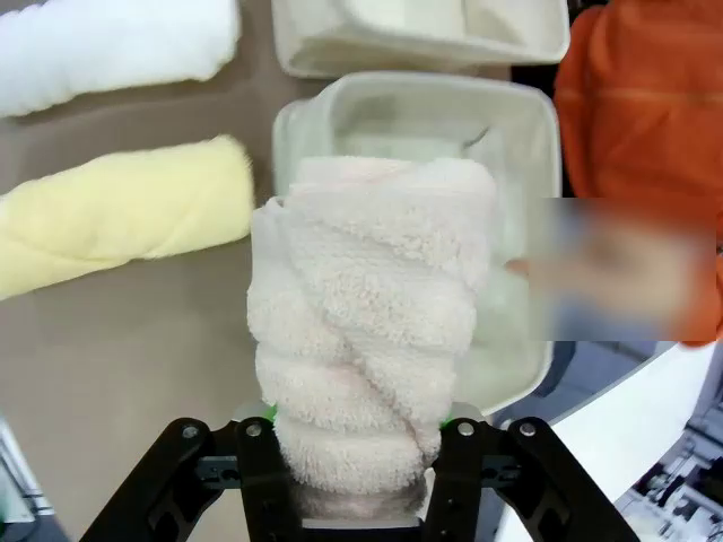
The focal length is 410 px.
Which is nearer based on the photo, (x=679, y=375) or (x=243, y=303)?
(x=243, y=303)

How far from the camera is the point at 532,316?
0.372 m

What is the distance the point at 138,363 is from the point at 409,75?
320 mm

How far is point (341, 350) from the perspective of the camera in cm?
10.2

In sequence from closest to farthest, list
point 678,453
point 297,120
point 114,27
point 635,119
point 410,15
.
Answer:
point 114,27 < point 297,120 < point 410,15 < point 635,119 < point 678,453

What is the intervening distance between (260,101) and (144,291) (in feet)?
0.625

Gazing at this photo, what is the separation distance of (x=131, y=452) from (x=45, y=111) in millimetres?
322

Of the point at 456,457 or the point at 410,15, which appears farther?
the point at 410,15

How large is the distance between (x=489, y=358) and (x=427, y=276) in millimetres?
332

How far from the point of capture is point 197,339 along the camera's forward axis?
342 mm

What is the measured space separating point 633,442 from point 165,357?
108.8 centimetres

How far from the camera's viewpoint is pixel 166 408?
34.2cm

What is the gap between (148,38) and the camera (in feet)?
0.704

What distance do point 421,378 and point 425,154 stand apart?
0.331 m

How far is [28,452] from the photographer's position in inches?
11.14

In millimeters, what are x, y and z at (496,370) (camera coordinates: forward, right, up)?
(390, 134, -92)

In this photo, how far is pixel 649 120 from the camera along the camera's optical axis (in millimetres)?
425

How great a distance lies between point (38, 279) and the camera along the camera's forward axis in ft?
0.733

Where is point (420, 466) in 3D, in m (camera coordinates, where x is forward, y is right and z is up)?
(0.105, 0.016, -0.052)

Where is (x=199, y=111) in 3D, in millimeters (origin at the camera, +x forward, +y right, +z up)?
(303, -136, 139)

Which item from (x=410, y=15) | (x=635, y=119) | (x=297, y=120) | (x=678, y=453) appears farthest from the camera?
(x=678, y=453)

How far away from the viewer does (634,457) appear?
2.955 ft

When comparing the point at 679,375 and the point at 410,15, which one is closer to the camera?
the point at 410,15
